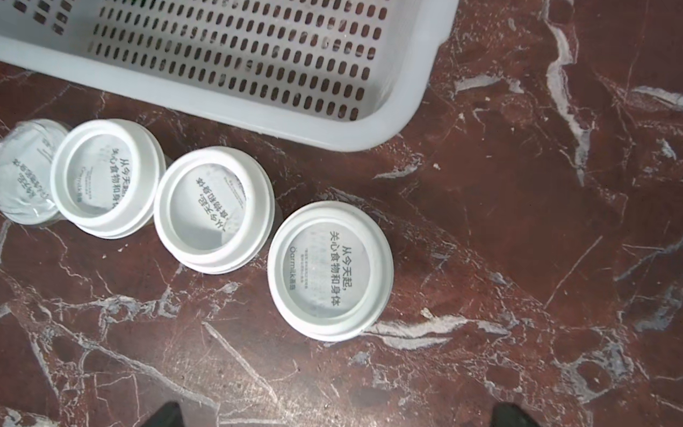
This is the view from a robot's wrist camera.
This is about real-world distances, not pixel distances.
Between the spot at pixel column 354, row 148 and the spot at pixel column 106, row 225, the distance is 0.160 m.
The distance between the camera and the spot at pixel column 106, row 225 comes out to 0.219 m.
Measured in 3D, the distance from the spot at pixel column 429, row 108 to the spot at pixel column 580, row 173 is 0.114 m.
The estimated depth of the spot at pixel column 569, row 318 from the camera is 0.249 m.
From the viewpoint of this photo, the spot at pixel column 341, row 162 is 0.283 m away.
